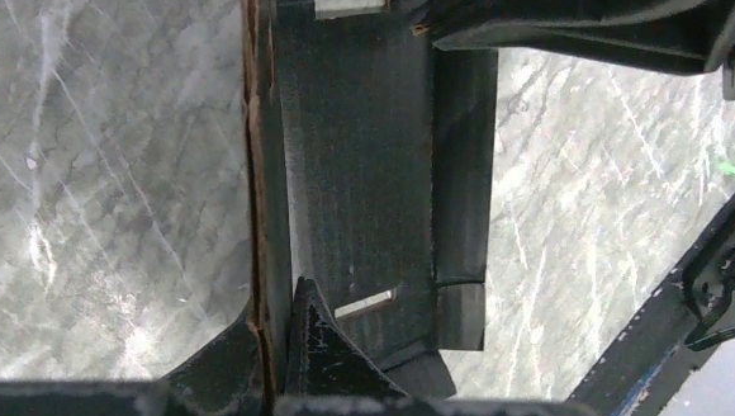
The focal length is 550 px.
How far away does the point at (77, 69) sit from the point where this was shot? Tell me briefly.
Approximately 15.2 cm.
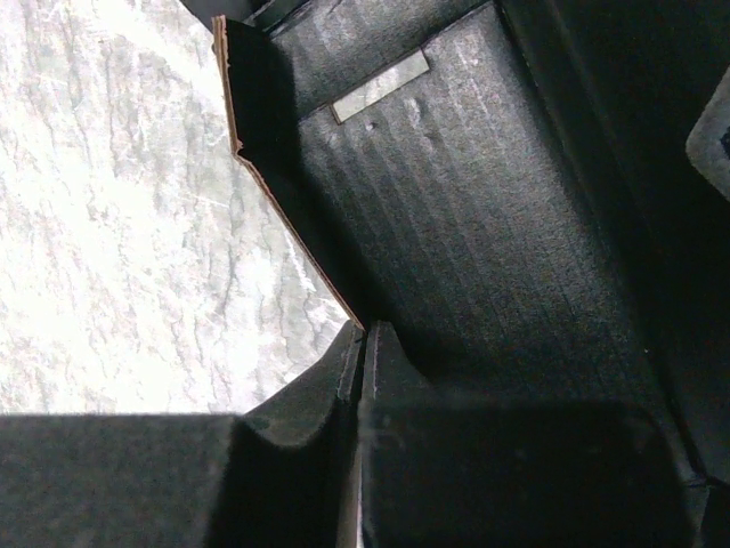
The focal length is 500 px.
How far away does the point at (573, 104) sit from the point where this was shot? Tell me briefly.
Approximately 11.9 cm.
